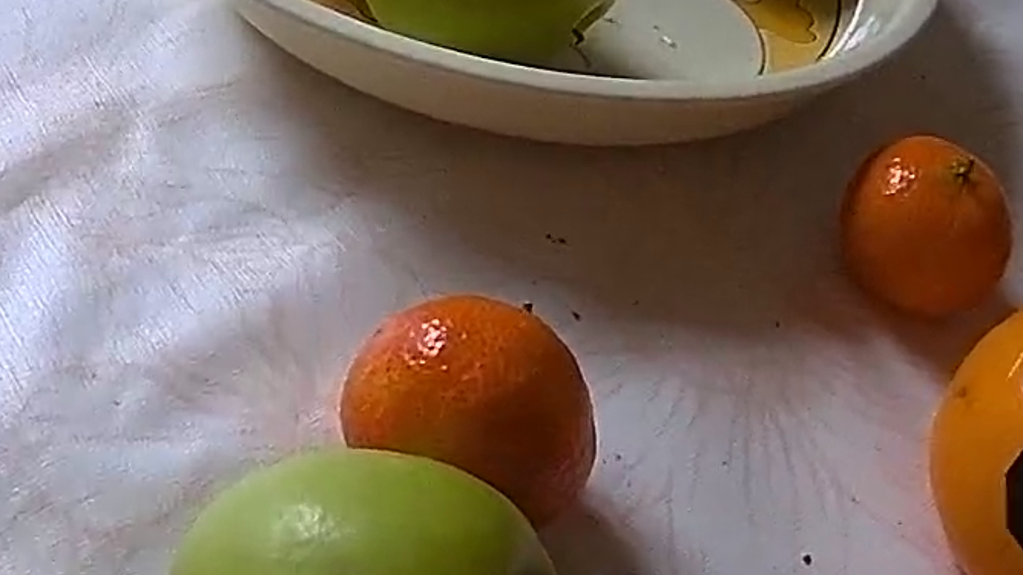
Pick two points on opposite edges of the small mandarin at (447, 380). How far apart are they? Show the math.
Actual span ≈ 3.9 cm
Endpoints: (362, 343), (596, 444)
Span in pixels = √((596 − 362)² + (444 − 343)²) = 255 px
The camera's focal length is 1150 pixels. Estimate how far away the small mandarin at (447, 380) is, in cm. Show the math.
Depth = focal length × actual span ÷ span in pixels = 1150 × 3.9 ÷ 255 = 17.6 cm
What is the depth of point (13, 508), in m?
0.184
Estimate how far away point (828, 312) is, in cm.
21.6
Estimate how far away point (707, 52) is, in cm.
25.2
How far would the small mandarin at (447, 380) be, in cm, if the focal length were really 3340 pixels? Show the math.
Depth = focal length × actual span ÷ span in pixels = 3340 × 3.9 ÷ 255 = 51.1 cm
